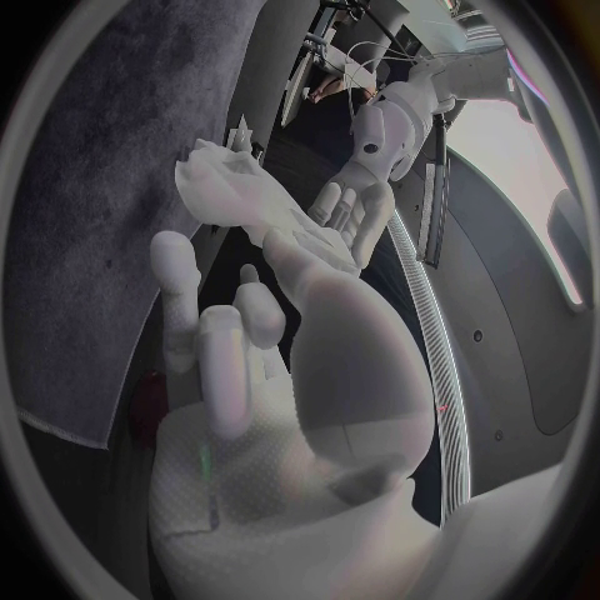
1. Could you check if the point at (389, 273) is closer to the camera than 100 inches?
Yes.
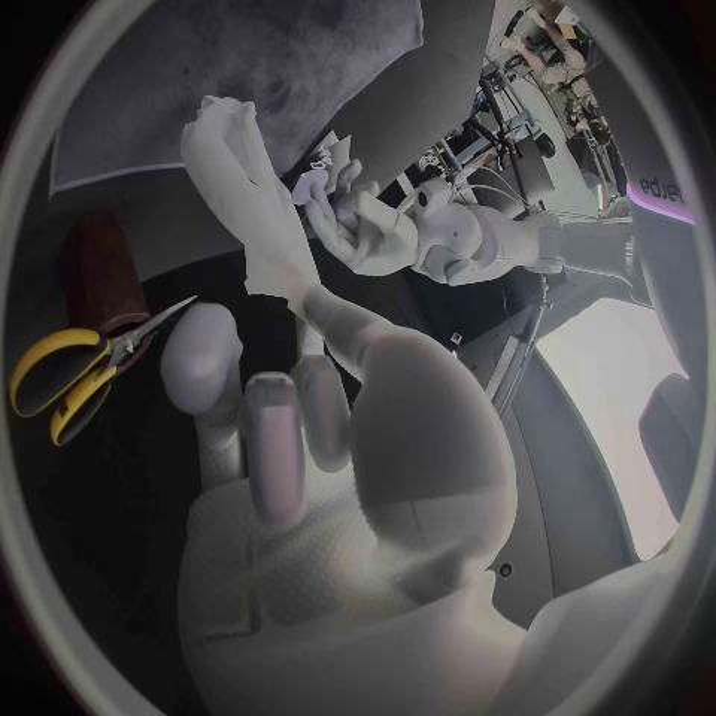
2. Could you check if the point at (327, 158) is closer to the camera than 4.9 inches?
No.
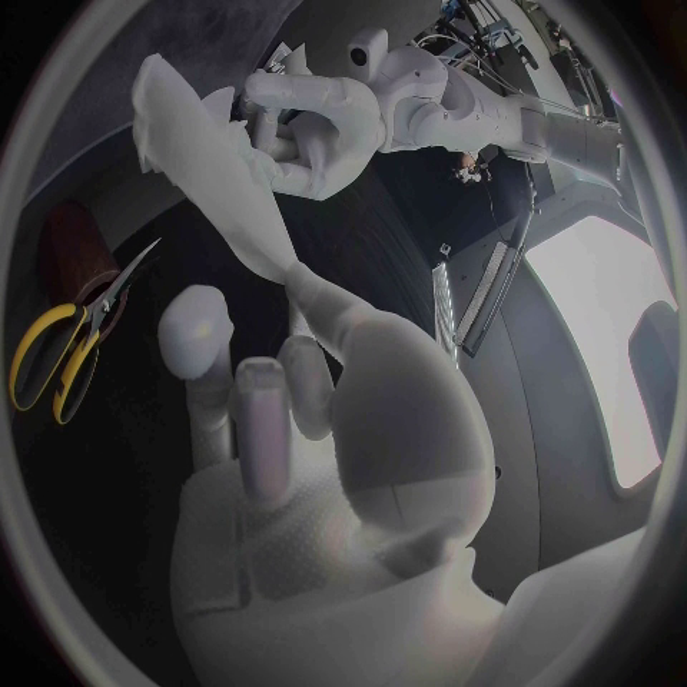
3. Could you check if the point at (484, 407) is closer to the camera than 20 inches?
No.
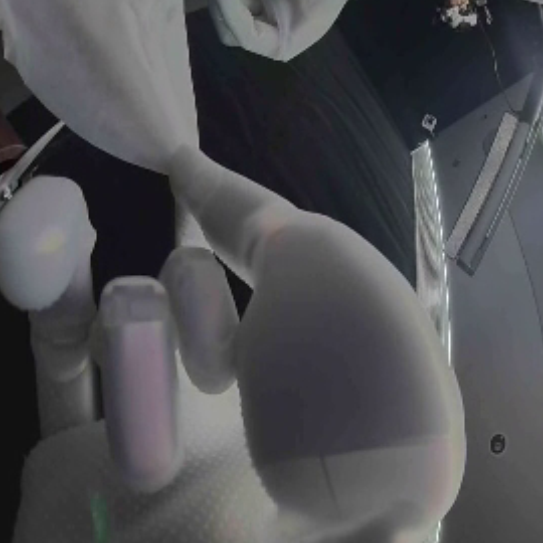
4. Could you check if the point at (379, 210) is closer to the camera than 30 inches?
No.
